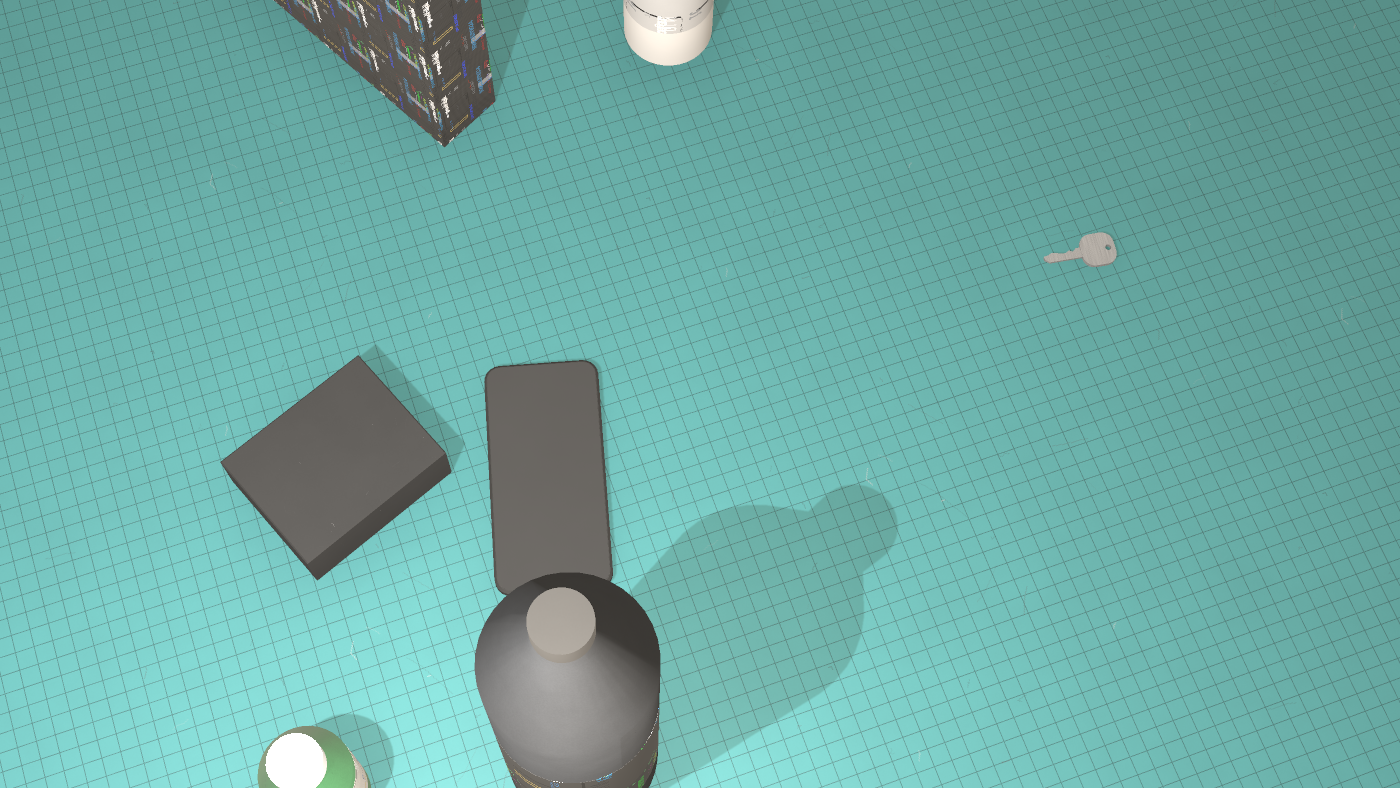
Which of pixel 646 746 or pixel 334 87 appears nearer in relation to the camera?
pixel 646 746

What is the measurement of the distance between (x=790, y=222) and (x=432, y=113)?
0.242 meters

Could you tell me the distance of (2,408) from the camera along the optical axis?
3.883ft

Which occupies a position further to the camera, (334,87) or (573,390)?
(334,87)

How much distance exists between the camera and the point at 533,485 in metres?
1.166

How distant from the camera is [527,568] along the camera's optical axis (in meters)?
1.147

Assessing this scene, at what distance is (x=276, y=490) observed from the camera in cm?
112.9

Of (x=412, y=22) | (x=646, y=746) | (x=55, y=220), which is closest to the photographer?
(x=646, y=746)

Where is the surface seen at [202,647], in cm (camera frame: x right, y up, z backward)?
(-29.6, -15.1, -113.3)

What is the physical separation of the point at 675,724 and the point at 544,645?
31.8 cm

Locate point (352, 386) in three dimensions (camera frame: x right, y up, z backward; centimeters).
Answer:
(-21.1, 0.5, -115.4)

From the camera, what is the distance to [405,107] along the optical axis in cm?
125.4

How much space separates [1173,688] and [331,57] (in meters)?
0.681

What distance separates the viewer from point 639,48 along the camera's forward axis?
4.188 feet

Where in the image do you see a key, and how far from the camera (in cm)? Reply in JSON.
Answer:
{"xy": [1089, 251], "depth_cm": 123.9}

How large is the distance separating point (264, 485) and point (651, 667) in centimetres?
34.4

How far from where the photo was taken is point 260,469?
113.4 centimetres

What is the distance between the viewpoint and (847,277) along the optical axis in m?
1.231

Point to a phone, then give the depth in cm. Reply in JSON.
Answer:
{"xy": [546, 472], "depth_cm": 116.9}
